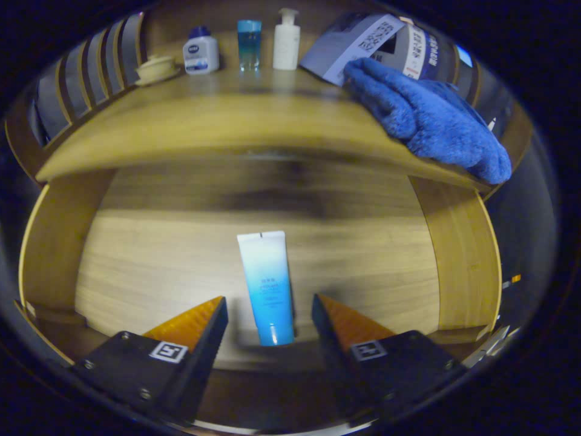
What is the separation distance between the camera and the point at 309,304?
177 millimetres

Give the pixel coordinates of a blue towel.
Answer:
[425, 120]

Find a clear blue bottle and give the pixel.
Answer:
(248, 43)

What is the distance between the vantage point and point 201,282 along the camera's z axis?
172 mm

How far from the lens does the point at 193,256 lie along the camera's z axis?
185mm

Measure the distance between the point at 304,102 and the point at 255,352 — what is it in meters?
0.280

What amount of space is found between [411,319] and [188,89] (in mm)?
430

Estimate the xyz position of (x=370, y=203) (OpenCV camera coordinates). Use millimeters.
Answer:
(107, -22, 249)

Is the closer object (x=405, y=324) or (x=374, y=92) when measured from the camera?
(x=374, y=92)

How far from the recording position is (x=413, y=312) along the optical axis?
177mm

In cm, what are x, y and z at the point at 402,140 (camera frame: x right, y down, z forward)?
(9.9, -7.8, 14.0)

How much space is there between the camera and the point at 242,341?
0.484 ft

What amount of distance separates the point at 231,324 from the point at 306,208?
0.167m

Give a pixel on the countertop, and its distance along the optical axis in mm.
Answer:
(195, 120), 129 mm

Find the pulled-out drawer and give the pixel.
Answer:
(44, 242)

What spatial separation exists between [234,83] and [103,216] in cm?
27.1

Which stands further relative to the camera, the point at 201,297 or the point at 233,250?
the point at 233,250

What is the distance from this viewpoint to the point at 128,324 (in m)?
0.123

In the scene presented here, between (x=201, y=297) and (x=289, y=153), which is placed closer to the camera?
(x=289, y=153)

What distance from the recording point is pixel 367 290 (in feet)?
0.615

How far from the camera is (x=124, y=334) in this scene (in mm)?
54

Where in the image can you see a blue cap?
[200,33]

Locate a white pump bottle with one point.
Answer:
(285,39)
